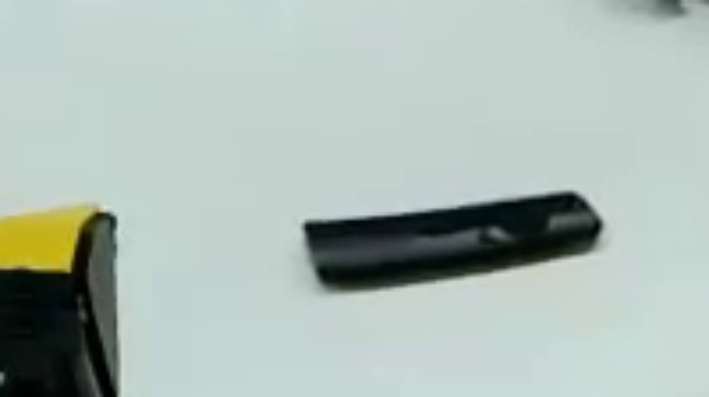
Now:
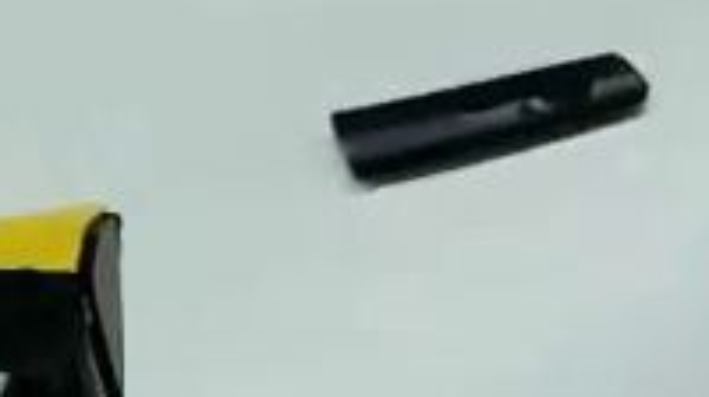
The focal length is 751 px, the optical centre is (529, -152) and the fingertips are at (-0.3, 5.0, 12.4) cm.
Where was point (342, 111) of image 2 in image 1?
[313, 222]
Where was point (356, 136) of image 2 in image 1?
[325, 245]
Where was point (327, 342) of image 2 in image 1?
out of view
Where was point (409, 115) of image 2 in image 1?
[376, 232]
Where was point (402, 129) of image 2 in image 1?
[369, 244]
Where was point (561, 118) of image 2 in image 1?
[517, 248]
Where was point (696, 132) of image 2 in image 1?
[653, 268]
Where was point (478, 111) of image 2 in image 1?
[439, 235]
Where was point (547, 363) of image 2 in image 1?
out of view
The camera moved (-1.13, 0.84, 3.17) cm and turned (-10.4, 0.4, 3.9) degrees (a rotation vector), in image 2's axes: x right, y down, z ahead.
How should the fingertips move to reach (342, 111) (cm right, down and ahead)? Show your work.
In image 1: (313, 222)
Lens distortion: too large to triangulate
Estimated depth: about 31.9 cm
Right of the camera: about -8.5 cm
Down from the camera: about 11.9 cm
Offset = (right, down, depth) - fingertips = (-8.5, 11.9, 31.9) - (-0.3, 5.0, 12.4) = (-8.2, 6.9, 19.5) cm
Would the fingertips close on that exact spot? no
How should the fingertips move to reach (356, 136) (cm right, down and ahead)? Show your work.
In image 1: (325, 245)
Lens distortion: too large to triangulate
Estimated depth: about 30.6 cm
Right of the camera: about -7.6 cm
Down from the camera: about 12.6 cm
Offset = (right, down, depth) - fingertips = (-7.6, 12.6, 30.6) - (-0.3, 5.0, 12.4) = (-7.3, 7.6, 18.2) cm
Would the fingertips close on that exact spot? no
